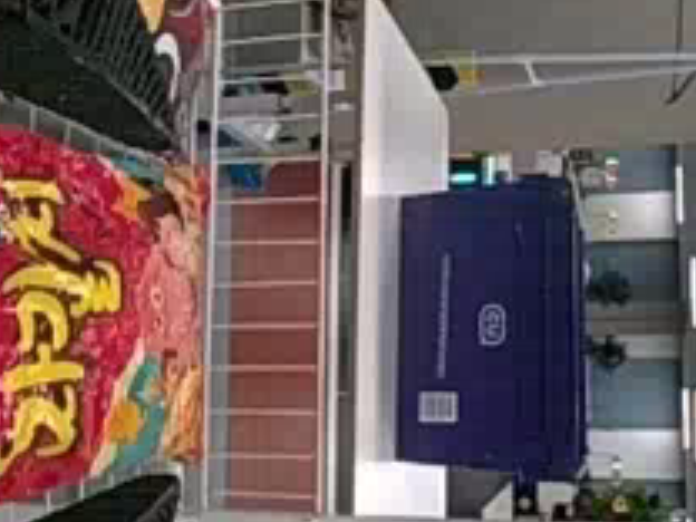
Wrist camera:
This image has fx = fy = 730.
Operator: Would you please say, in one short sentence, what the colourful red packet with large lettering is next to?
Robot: The colourful red packet is next to a metal wire rack.
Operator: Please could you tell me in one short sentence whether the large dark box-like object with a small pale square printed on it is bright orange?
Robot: No, it is dark blue.
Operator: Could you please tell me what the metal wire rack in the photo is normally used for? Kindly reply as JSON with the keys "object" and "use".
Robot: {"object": "metal wire rack", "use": "holding or storing items"}
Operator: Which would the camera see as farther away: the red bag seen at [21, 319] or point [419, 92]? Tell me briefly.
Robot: Point [419, 92], it's more distant.
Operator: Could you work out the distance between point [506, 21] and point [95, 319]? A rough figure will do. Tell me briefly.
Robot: I get 84 inches.
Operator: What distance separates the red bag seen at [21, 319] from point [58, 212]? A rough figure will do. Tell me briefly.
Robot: Roughly 2 inches in a straight line.
